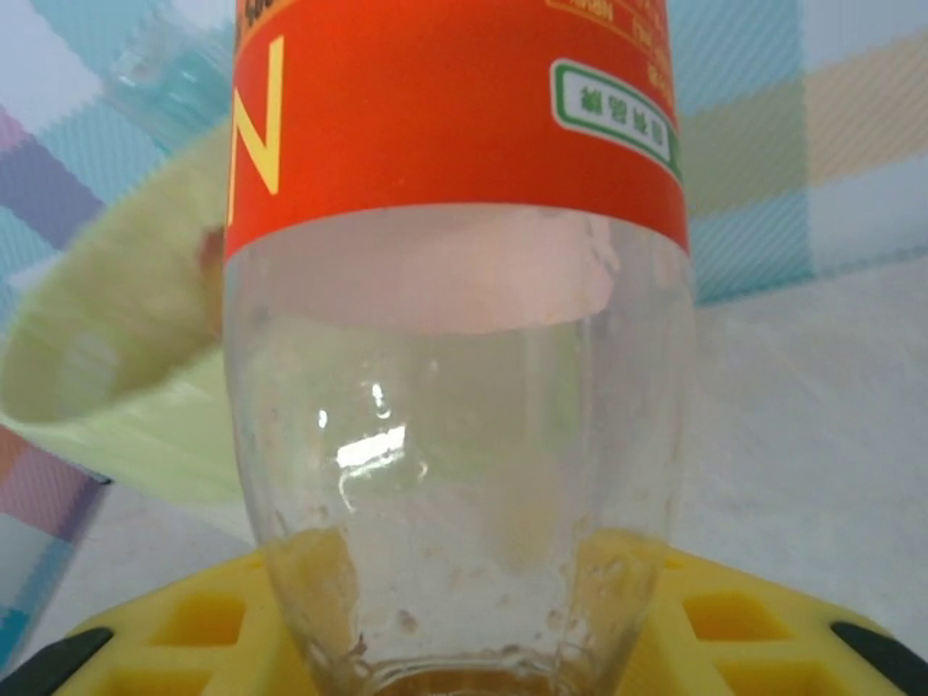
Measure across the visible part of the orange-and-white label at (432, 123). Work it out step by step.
Physical size ≈ 5.8 cm
Opposite edges: (233, 127), (675, 120)
Apparent size = √((675 - 233)² + (127 - 120)²) = 442 px
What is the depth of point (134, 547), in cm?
60.6
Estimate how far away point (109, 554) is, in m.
0.618
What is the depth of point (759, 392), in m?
0.411
